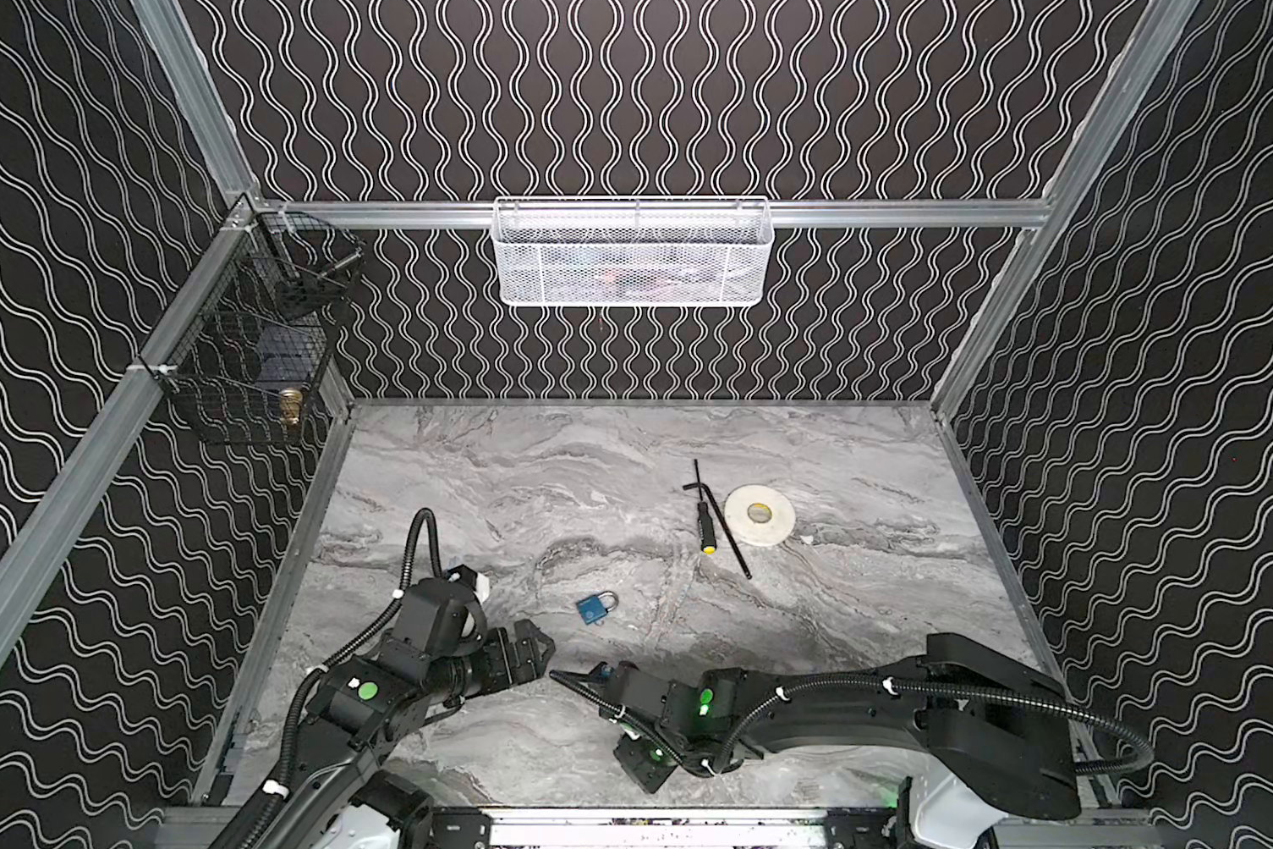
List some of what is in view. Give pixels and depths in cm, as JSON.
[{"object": "white tape roll", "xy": [762, 516], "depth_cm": 106.0}, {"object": "black wire basket", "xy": [241, 361], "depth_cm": 94.4}, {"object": "black hex key", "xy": [702, 485], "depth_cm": 109.5}, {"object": "brass padlock in basket", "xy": [290, 396], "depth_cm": 82.6}, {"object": "black yellow screwdriver", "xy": [705, 532], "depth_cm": 101.4}]
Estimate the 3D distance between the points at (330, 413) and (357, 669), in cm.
80.8
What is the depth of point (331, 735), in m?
0.513
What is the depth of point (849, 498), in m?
1.086
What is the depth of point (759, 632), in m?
0.937
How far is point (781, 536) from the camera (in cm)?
102.7
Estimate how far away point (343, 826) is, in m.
0.618
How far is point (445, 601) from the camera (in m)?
0.594
